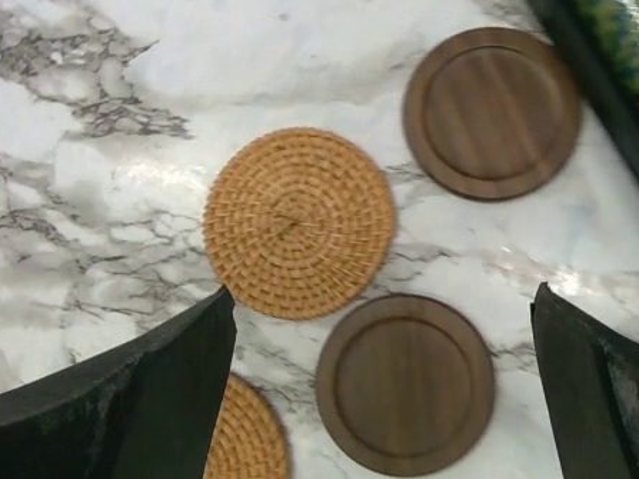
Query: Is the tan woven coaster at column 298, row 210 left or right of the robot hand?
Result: Left for the tan woven coaster at column 298, row 210.
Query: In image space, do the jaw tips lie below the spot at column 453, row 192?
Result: Yes.
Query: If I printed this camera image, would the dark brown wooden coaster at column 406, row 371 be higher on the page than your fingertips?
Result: No.
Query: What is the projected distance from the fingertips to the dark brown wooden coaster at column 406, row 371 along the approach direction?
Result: Looks like 4.6 cm.
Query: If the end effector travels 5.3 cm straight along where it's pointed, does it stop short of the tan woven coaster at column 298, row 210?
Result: Yes.
